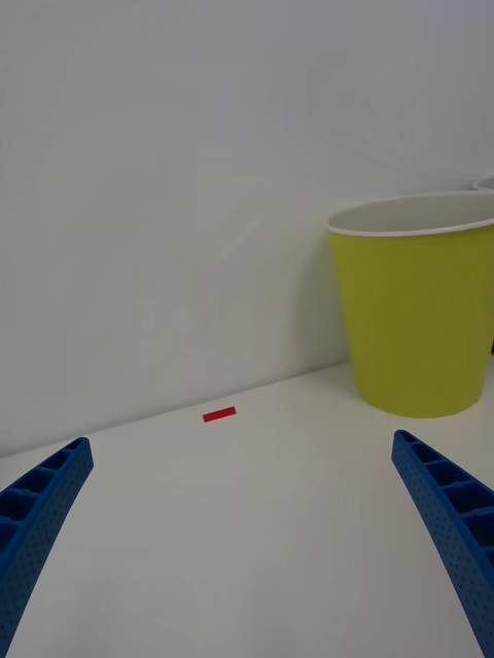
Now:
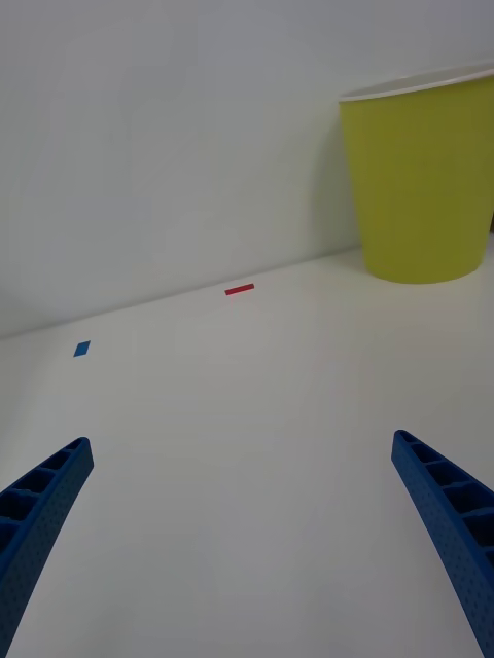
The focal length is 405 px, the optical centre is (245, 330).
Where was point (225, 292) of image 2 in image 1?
[203, 417]
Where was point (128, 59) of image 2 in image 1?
[99, 178]
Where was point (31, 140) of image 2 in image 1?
out of view
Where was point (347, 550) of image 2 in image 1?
out of view
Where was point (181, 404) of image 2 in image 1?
[154, 602]
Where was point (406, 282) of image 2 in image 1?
[403, 414]
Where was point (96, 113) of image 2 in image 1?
[60, 231]
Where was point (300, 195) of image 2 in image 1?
[283, 313]
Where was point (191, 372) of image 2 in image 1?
[166, 544]
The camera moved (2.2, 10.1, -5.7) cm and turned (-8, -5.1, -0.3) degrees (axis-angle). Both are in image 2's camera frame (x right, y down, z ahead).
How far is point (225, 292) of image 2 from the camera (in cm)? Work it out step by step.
Match in image 1: (203, 417)
Lens distortion: small
Corrected for the turn = (203, 417) rotated by (8, 5.1, 0.3) degrees = (239, 359)
Shift in y = 359 - 292 = 67 px
Pixels from centre = 359 - 330 = 29 px
Depth = (focal length · move down - pixels from centre · move ahead) / shift = (405 · 10.1 - 29 · (-5.7)) / 67 = (4090.5 - (-165.3)) / 67 = 4255.8 / 67 = 63.5 cm
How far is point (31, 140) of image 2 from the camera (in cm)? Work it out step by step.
Match in image 1: out of view, so can't triangulate
Estimated depth ≈ 53.2 cm
